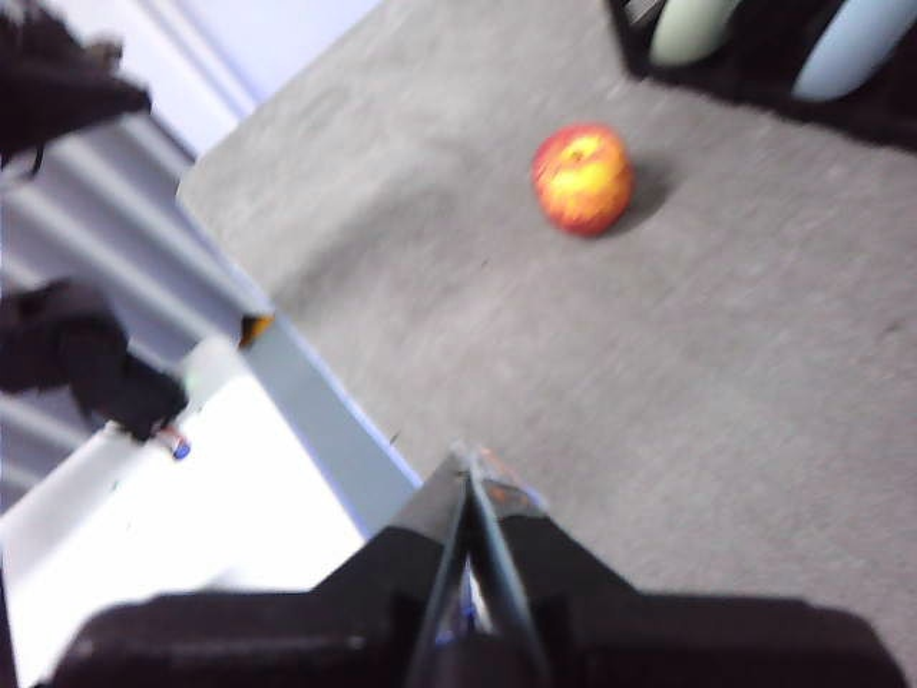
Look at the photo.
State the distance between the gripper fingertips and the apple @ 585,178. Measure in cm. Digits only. 34.2
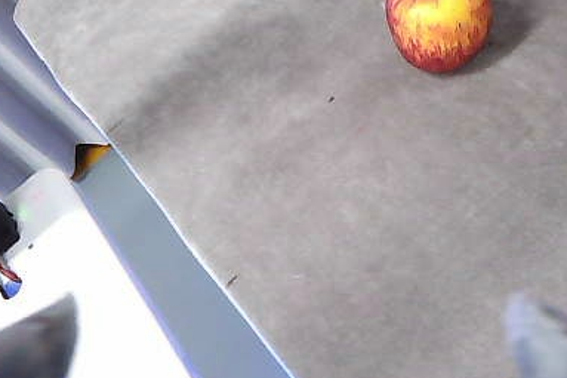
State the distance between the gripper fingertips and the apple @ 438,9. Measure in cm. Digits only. 33.7
